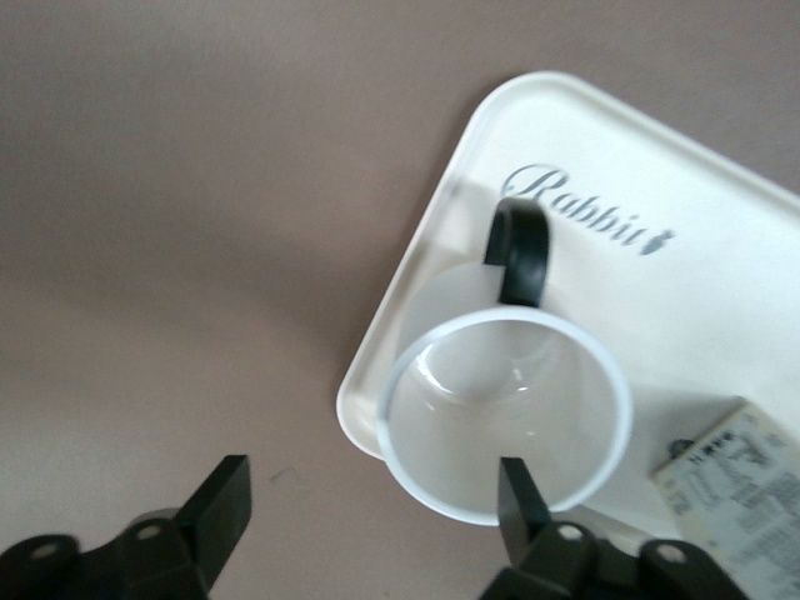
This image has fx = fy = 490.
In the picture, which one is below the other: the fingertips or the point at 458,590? the point at 458,590
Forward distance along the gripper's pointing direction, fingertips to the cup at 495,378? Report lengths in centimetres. 10.2 centimetres
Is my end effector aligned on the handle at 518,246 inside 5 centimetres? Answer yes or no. no
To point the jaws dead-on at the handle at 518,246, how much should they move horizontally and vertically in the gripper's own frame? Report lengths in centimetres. 5.0 centimetres to the right, 8.2 centimetres up
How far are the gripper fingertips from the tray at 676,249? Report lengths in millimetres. 187 millimetres
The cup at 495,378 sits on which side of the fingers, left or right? right
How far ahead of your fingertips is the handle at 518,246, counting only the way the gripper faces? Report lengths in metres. 0.011 metres
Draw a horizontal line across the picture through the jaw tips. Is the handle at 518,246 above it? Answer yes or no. yes
